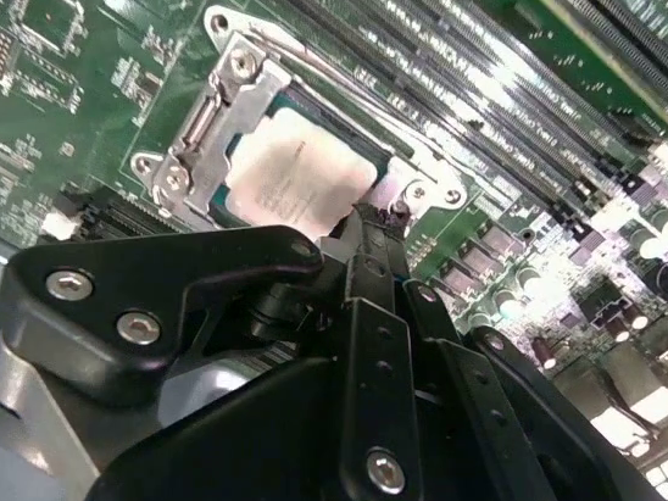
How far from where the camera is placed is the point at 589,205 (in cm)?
15.4

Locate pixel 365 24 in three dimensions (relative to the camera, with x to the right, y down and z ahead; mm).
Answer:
(9, -67, 145)

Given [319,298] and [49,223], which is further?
[49,223]

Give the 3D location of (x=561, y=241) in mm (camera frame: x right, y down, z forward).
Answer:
(83, -3, 175)

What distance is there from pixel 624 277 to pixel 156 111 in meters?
0.18

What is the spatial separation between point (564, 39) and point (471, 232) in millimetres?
72

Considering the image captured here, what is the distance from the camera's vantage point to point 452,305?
191 millimetres

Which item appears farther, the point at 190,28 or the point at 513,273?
the point at 513,273

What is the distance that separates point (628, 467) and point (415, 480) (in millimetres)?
54

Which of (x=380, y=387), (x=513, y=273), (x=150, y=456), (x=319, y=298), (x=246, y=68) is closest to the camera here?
(x=150, y=456)

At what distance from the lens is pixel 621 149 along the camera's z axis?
5.97 inches

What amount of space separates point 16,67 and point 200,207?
0.242 feet

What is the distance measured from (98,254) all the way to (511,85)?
0.422 ft

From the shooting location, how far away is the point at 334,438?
66 millimetres

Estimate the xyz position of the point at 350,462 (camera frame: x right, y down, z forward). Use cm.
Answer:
(0.2, 2.7, 6.1)

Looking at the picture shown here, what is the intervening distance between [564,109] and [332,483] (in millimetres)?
139

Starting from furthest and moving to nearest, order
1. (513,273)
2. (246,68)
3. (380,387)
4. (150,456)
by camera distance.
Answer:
(513,273) > (246,68) > (380,387) > (150,456)

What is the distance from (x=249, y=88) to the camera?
0.15 meters

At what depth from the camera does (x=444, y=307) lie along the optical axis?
0.12 m

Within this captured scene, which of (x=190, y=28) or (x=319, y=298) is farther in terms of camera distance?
(x=190, y=28)

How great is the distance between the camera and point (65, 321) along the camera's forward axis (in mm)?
64

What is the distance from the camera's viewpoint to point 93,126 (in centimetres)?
16.7

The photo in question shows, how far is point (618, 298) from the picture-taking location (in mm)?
173
